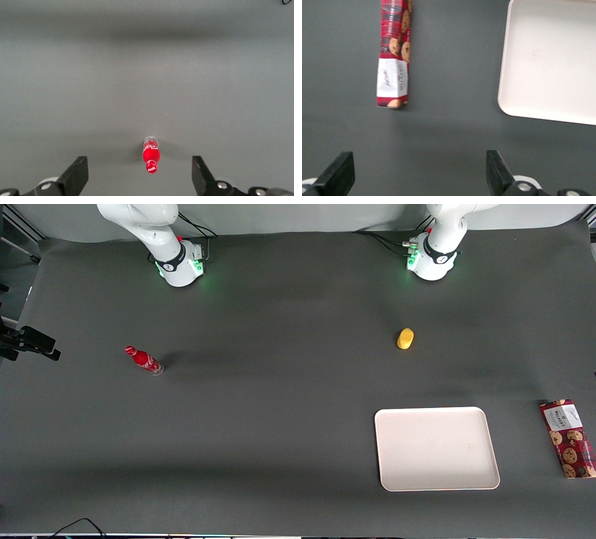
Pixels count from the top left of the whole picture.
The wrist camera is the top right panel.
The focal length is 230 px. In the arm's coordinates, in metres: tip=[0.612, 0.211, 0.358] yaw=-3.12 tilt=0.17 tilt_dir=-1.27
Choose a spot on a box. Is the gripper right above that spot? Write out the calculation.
Box: at (393, 45)
Going straight down, the gripper lands at: (436, 103)
Error right in the picture ≈ -0.070 m
Error up in the picture ≈ 0.113 m
Picture right, in the arm's axes = (cos(yaw), sin(yaw)) = (cos(-3.12), sin(-3.12)) = (-1.000, -0.022)
Picture up, in the arm's axes = (-sin(yaw), cos(yaw)) = (0.022, -1.000)
Move = error right * picture right + error up * picture up = -0.070 * (-1.000, -0.022) + 0.113 * (0.022, -1.000) = (0.072, -0.111) m
New position = tip + move = (0.612, 0.211) + (0.072, -0.111) = (0.684, 0.100) m
Length of the move = sqrt(0.072^2 + (-0.111)^2) = 0.132 m
Lined up (within 0.02 m)? 0.132 >= 0.02, so no
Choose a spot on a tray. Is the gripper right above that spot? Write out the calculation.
Tray: at (563, 54)
Going straight down, the gripper lands at: (436, 103)
Error right in the picture ≈ 0.270 m
Error up in the picture ≈ 0.098 m
Picture right, in the arm's axes = (cos(yaw), sin(yaw)) = (cos(-3.12), sin(-3.12)) = (-1.000, -0.022)
Picture up, in the arm's axes = (-sin(yaw), cos(yaw)) = (0.022, -1.000)
Move = error right * picture right + error up * picture up = 0.270 * (-1.000, -0.022) + 0.098 * (0.022, -1.000) = (-0.268, -0.104) m
New position = tip + move = (0.612, 0.211) + (-0.268, -0.104) = (0.344, 0.107) m
Length of the move = sqrt((-0.268)^2 + (-0.104)^2) = 0.287 m
Lined up (within 0.02 m)? 0.287 >= 0.02, so no
